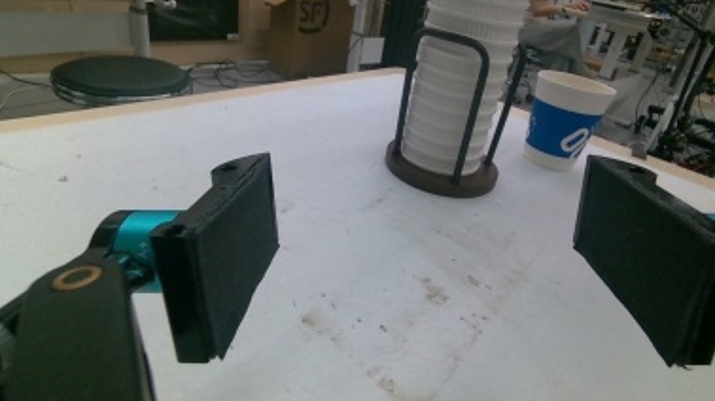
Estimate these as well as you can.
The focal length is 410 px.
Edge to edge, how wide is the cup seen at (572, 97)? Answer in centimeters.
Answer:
~6.5 centimeters.
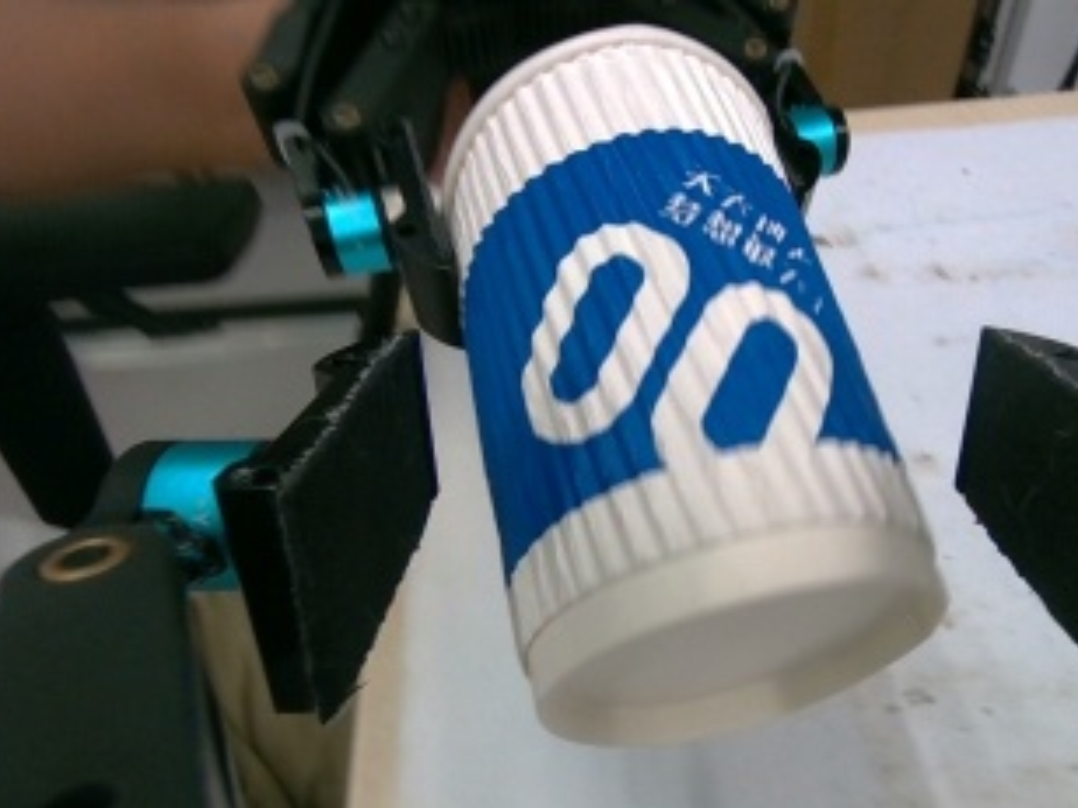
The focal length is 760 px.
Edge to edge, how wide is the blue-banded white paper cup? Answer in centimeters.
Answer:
~5.1 centimeters.
